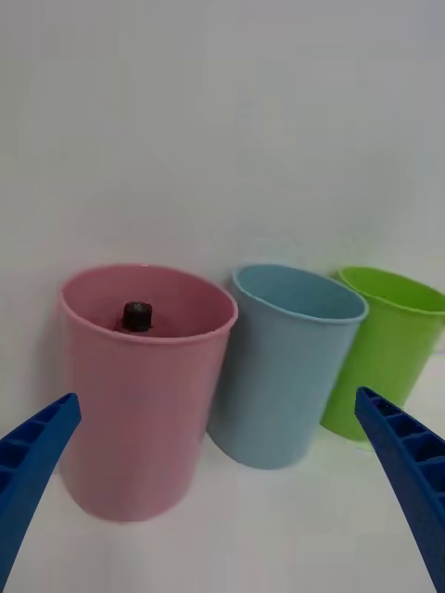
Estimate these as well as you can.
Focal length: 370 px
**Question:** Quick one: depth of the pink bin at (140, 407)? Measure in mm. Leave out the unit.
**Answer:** 305

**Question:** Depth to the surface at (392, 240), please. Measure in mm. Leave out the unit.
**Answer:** 585

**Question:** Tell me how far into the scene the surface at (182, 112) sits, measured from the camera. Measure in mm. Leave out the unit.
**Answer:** 375

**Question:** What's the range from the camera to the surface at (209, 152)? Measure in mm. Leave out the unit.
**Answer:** 403

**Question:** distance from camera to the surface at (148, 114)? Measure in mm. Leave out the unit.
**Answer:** 363

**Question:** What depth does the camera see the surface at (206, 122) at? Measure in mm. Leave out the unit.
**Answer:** 388

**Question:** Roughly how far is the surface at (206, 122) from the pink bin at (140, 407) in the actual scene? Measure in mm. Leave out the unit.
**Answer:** 296

